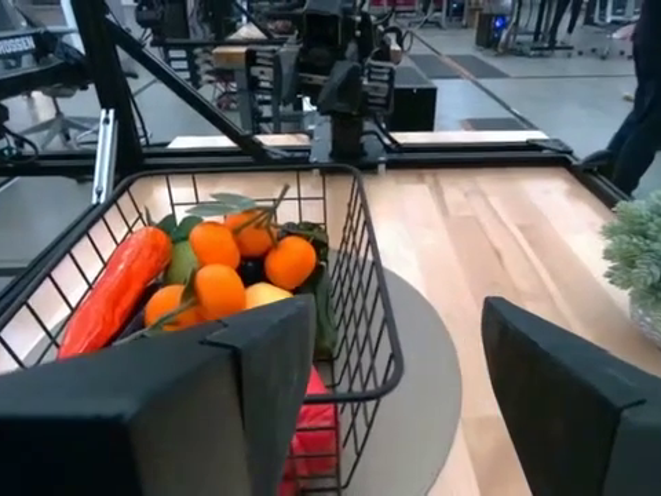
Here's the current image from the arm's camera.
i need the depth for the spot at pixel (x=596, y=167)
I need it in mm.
685 mm.

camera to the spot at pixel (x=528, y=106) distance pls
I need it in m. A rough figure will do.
3.57 m.

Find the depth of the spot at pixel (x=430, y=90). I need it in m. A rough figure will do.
2.30 m.

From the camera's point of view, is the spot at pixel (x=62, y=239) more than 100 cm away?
No.

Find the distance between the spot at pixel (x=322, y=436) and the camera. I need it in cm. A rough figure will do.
26 cm.

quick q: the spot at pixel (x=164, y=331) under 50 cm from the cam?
Yes.

